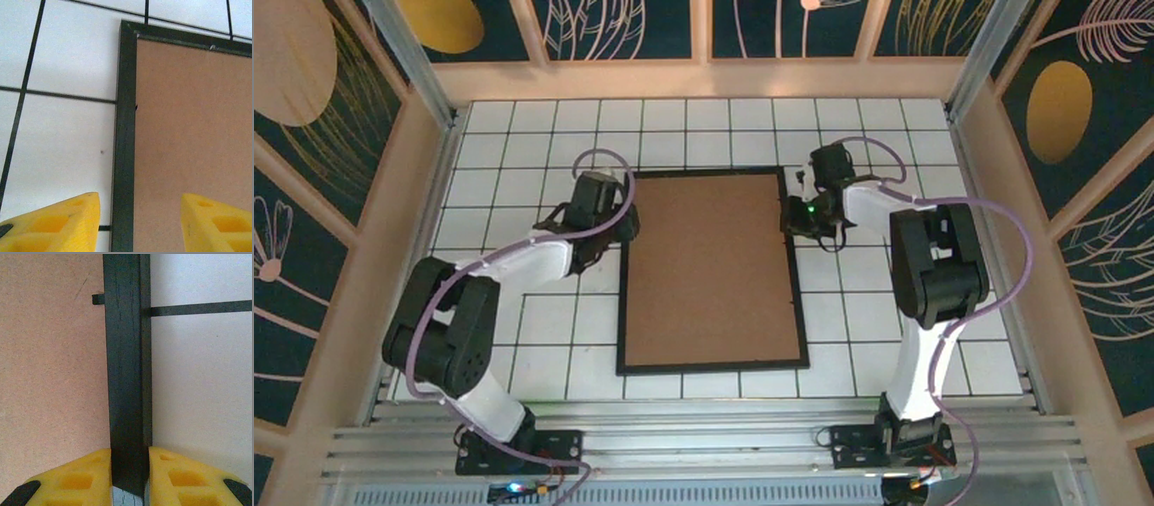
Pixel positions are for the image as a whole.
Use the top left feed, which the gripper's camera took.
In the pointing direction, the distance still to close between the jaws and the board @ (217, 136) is 10.0 centimeters.
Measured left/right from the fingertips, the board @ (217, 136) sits 7.2 centimeters to the right.
